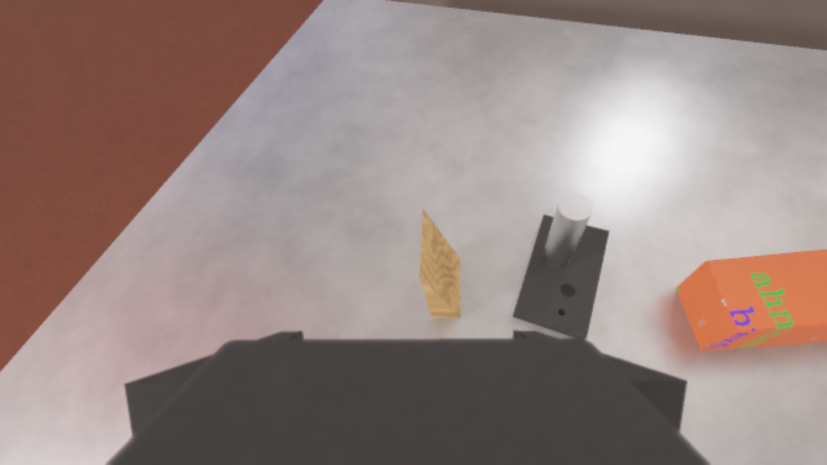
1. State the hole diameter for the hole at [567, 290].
1.0 centimeters
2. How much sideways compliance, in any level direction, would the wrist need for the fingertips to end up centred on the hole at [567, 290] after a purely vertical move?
11.2 centimeters
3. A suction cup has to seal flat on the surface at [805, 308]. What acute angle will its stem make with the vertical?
0 deg
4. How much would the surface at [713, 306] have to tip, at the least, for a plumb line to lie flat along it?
0 deg
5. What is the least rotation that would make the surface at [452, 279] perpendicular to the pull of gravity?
74 deg
